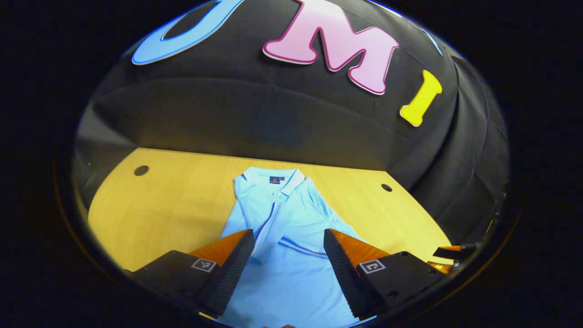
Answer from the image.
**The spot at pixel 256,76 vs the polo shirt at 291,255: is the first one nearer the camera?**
no

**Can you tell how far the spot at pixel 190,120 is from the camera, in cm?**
27.9

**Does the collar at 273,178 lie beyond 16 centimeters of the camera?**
yes

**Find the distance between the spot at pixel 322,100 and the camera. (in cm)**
31.4

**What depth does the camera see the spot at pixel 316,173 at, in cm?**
44.0

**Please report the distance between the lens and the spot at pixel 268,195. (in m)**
0.307

